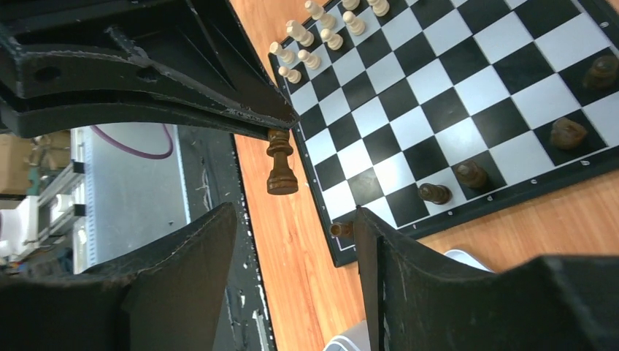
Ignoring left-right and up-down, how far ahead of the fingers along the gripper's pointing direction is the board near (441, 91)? 15.2 cm
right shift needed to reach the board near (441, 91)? yes
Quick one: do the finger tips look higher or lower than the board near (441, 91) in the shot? lower
